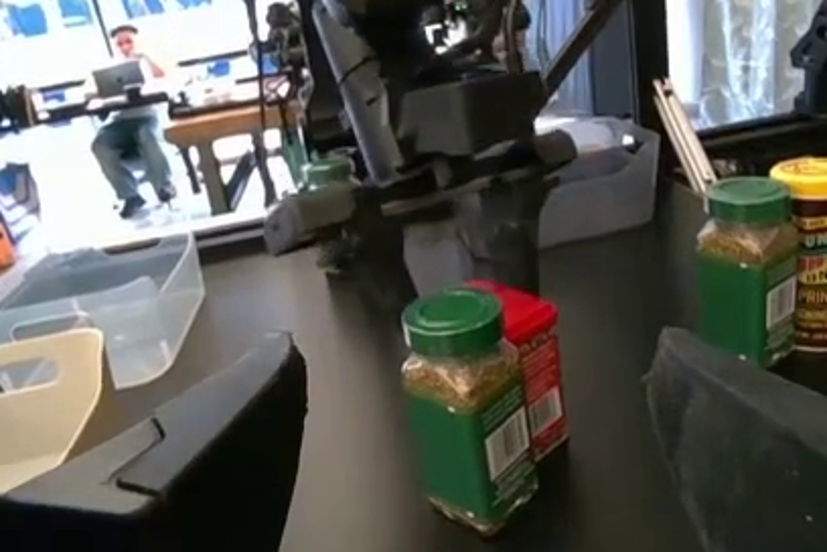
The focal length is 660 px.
[request] Taking the top-left corner as the origin, which would have the maximum y pixel coordinate, the green-lidded jar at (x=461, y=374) or the yellow lid?
[reply] the green-lidded jar
[request] To slide the yellow lid until it touches the green-lidded jar, which way, left or right, must the yellow lid be pushed as seen in the image?
[reply] left
[request] Sliding the yellow lid straight sideways in the image until it meets the green-lidded jar, which direction would it travel: right or left?
[reply] left
